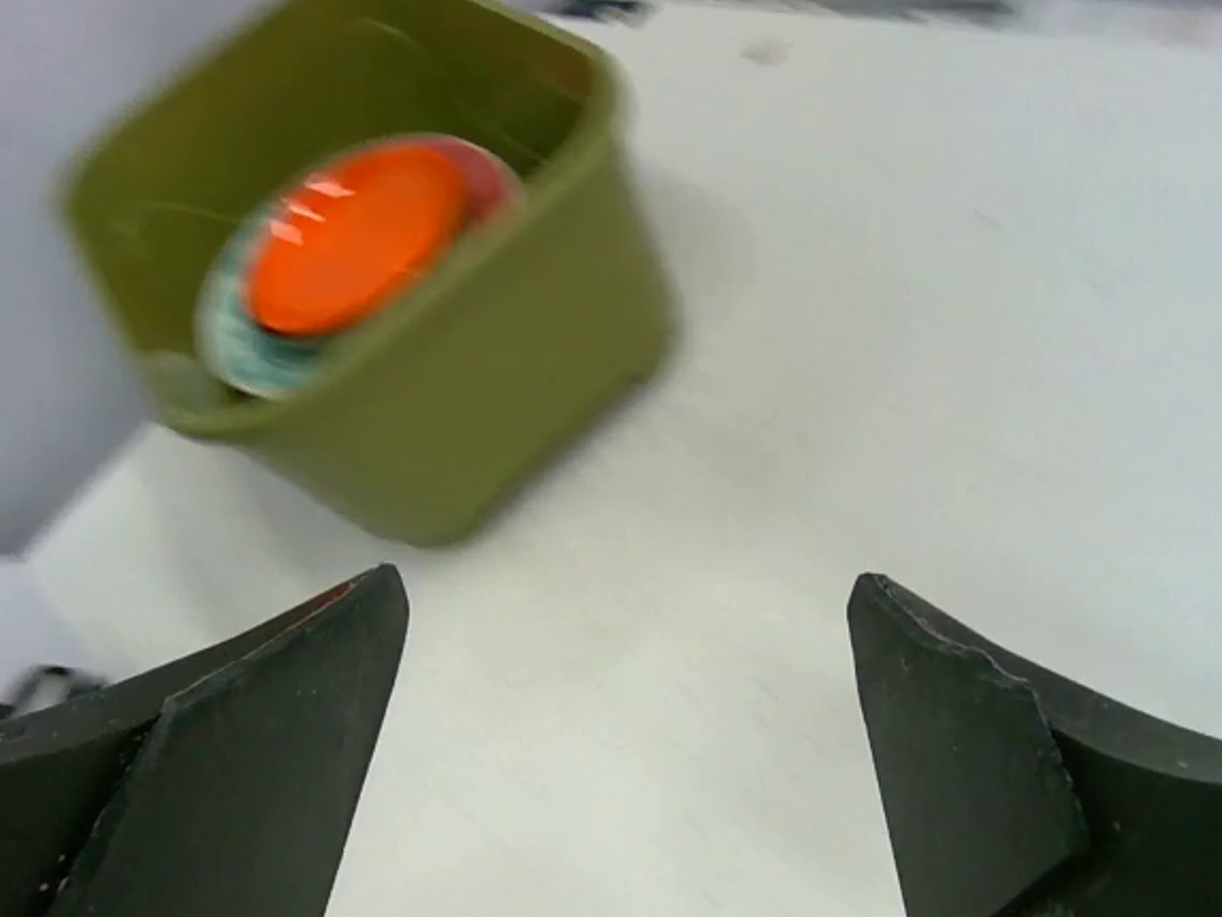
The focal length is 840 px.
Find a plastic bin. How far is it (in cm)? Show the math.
Position in the image: (448, 397)
Endpoints: (167, 423), (617, 85)
Size in the image = √((617 − 167)² + (423 − 85)²) = 563 px
Real size ≈ 25.3 cm
Distance = focal length × real size ÷ size in the image = 840 × 25.3 ÷ 563 = 37.7 cm
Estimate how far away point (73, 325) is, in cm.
64.1
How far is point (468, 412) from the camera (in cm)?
42.8
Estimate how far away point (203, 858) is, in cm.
8.6
